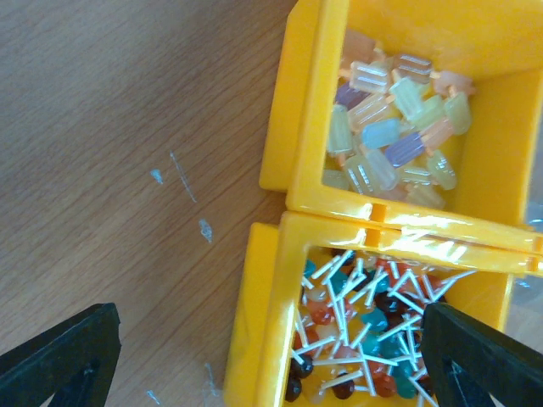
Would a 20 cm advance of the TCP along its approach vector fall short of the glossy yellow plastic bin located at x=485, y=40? nope
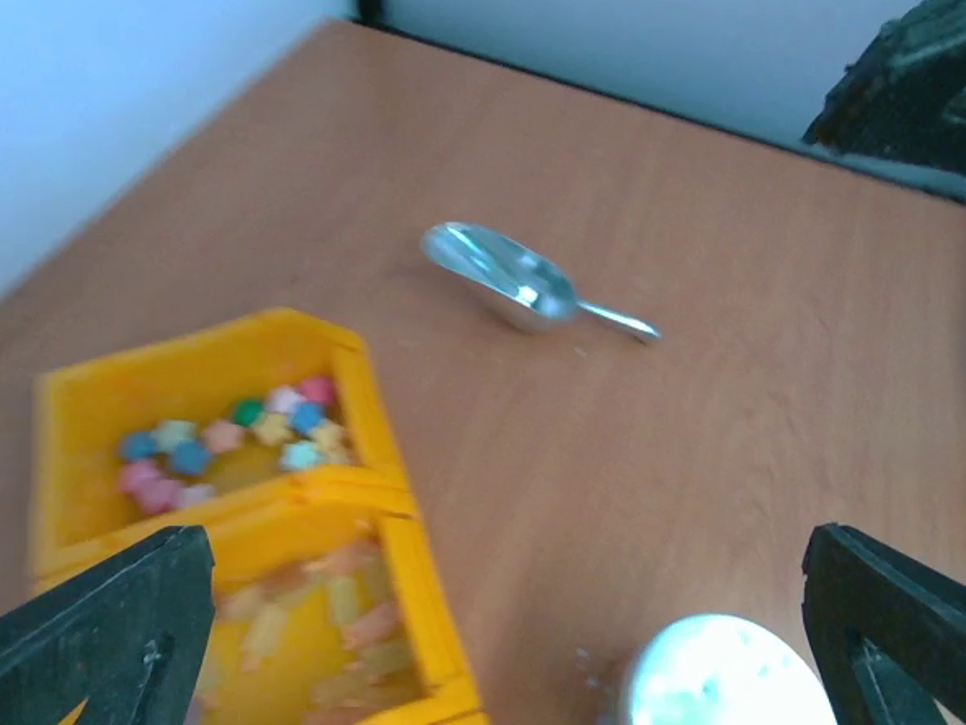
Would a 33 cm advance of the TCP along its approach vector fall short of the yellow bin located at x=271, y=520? nope
